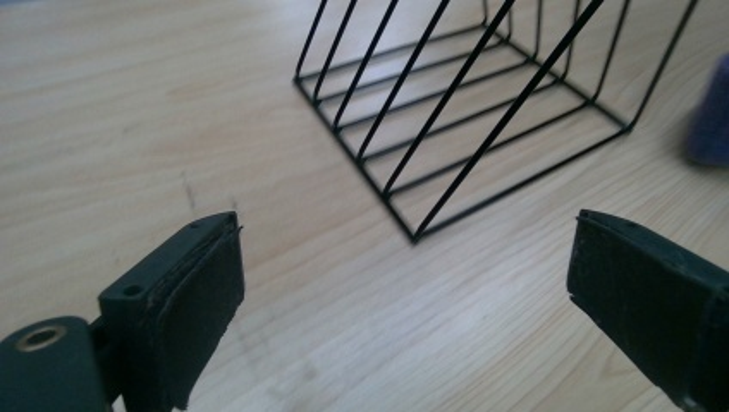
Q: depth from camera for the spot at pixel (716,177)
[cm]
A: around 24.3 cm
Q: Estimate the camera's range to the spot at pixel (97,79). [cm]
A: around 26.8 cm
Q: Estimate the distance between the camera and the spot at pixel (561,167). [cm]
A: around 24.1 cm
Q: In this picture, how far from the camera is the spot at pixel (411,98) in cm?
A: around 27.3 cm
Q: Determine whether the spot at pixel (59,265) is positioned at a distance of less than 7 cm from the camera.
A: no
